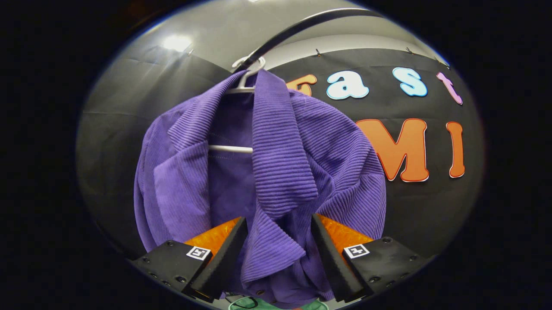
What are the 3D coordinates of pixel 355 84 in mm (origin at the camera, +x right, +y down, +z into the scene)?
(445, -477, 587)

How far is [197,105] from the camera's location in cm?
15.4

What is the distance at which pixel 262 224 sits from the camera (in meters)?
0.103

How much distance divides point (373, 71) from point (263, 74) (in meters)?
0.823

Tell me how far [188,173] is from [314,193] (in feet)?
0.442

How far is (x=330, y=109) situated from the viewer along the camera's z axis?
157mm

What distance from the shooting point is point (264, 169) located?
0.107 meters

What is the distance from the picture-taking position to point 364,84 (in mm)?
549

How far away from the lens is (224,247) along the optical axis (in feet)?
0.256

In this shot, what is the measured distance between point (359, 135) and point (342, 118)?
3.3cm

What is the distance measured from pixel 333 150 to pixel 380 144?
53.6 centimetres

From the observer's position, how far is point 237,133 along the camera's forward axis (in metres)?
0.191

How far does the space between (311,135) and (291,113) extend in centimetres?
4.0

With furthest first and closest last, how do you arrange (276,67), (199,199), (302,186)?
(276,67), (199,199), (302,186)

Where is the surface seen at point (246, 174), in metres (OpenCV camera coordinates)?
(-0.040, 0.024, 0.180)

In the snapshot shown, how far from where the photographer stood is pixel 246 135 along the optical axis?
0.624ft

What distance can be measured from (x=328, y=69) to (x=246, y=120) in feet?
2.932

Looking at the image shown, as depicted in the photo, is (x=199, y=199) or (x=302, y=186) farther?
(x=199, y=199)

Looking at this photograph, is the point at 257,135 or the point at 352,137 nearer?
the point at 257,135

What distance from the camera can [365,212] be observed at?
0.393 feet

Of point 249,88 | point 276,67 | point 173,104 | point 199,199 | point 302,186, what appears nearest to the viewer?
point 302,186

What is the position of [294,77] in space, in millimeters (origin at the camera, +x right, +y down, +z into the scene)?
(136, -701, 879)

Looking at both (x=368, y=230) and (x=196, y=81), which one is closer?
(x=368, y=230)
